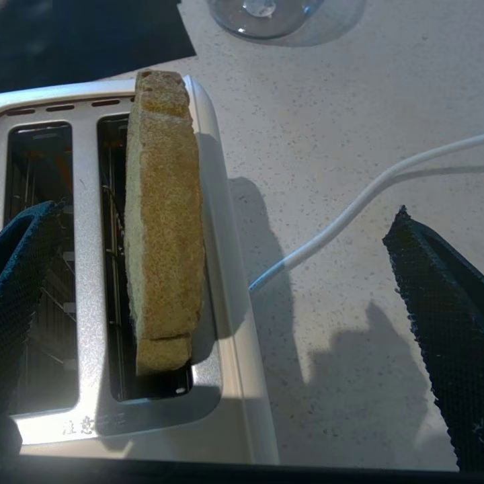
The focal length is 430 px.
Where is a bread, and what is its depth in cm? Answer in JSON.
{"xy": [165, 251], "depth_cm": 11.2}
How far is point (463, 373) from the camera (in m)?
0.086
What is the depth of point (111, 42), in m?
0.453
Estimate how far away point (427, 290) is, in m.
0.101
